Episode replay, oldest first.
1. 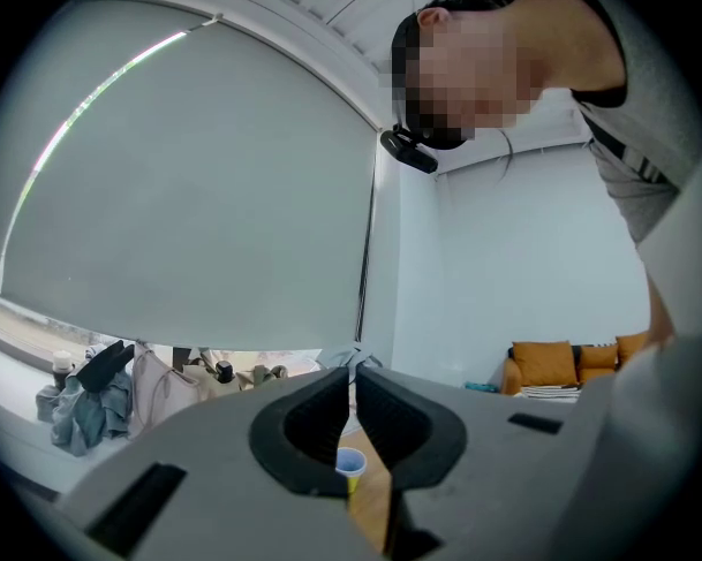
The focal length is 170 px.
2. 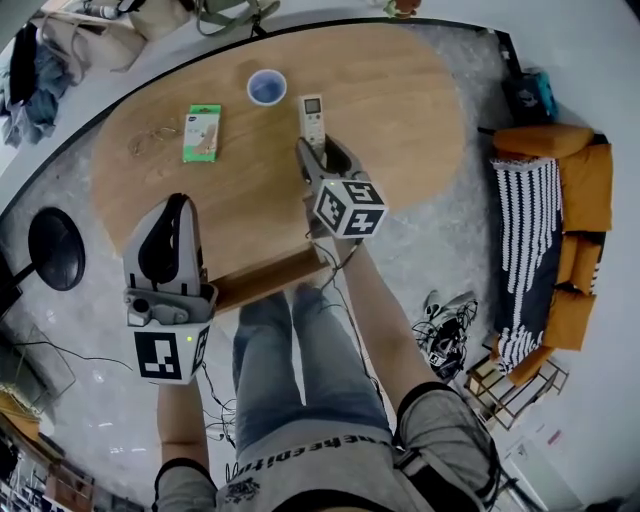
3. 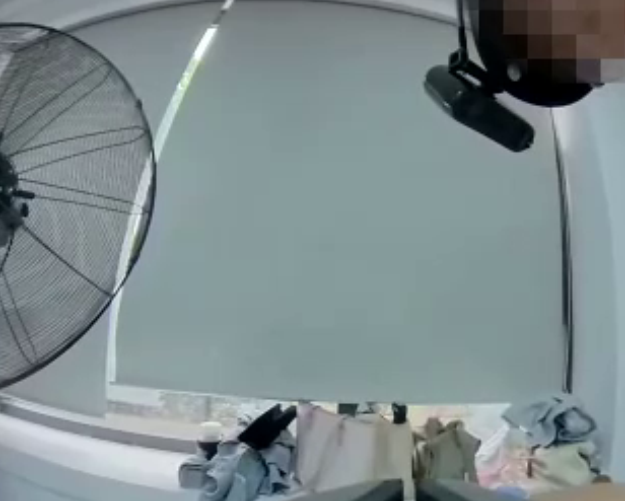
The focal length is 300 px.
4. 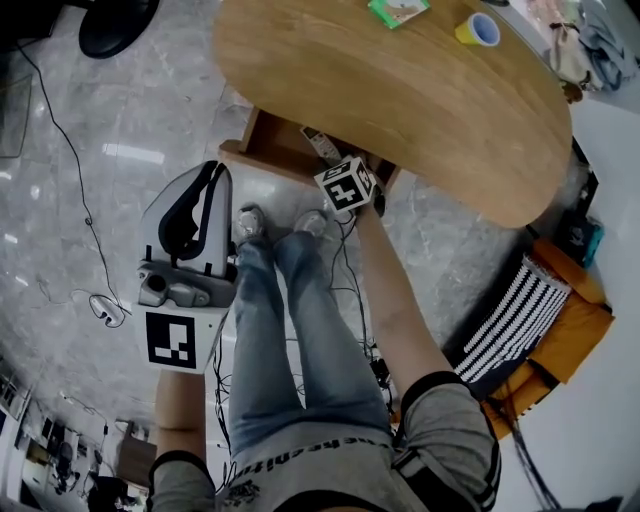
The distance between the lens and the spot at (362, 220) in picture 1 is 117.5 centimeters.
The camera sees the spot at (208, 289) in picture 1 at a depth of 52.3 centimeters.
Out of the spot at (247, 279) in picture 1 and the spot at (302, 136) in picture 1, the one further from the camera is the spot at (302, 136) in picture 1.
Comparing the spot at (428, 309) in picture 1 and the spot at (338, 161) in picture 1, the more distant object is the spot at (428, 309) in picture 1.
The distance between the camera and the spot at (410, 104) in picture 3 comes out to 125.2 centimeters.
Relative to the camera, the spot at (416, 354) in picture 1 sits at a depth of 114.9 centimeters.
